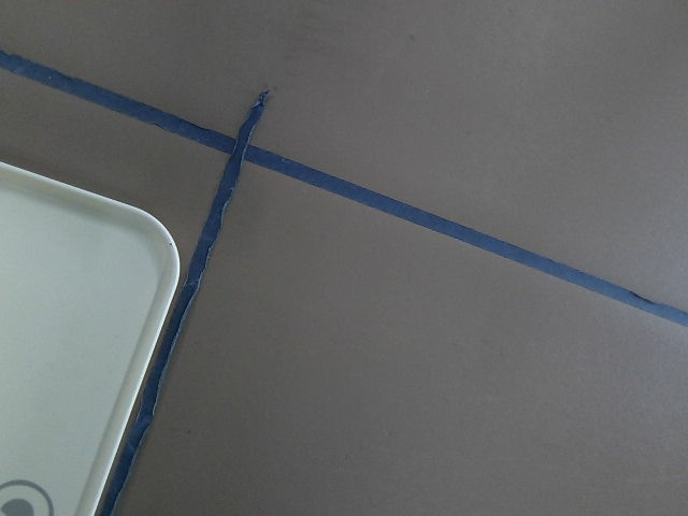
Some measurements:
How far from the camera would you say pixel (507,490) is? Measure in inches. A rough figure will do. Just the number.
13
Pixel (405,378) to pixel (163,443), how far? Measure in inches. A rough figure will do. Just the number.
6
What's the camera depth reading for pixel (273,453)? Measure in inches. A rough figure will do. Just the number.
12
